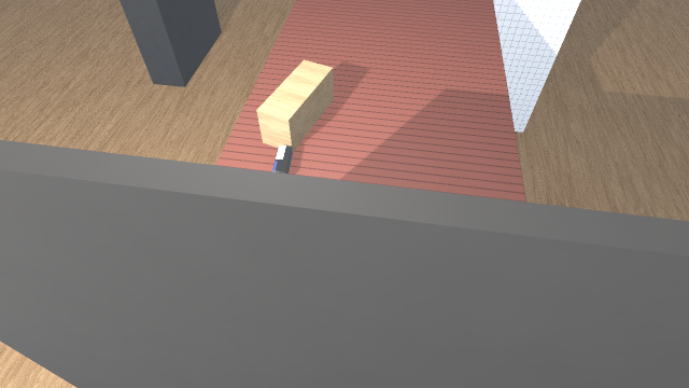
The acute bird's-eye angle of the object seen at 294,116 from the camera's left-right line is 65 deg.
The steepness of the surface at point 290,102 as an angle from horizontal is 0 deg.
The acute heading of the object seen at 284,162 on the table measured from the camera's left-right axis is 86 deg.
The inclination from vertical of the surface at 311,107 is 0 deg.
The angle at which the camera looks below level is 50 deg.
